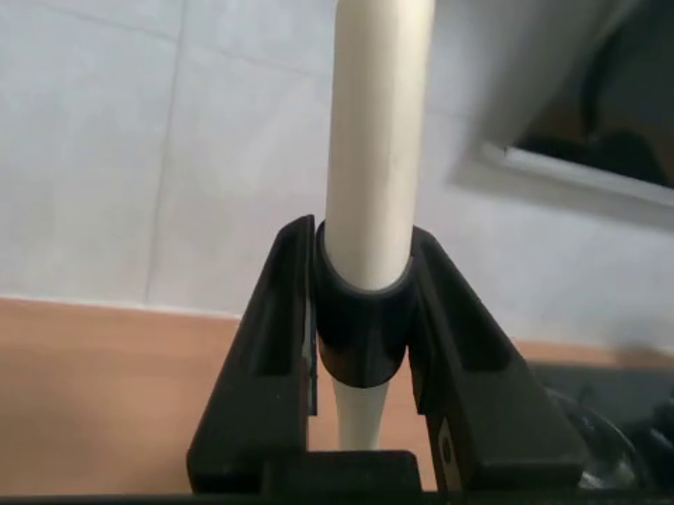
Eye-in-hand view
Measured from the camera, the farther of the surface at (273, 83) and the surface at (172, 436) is the surface at (273, 83).
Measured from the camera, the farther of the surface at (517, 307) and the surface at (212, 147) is the surface at (517, 307).
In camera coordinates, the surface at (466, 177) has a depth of 673 millimeters.
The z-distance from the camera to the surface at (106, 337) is 614 millimeters.
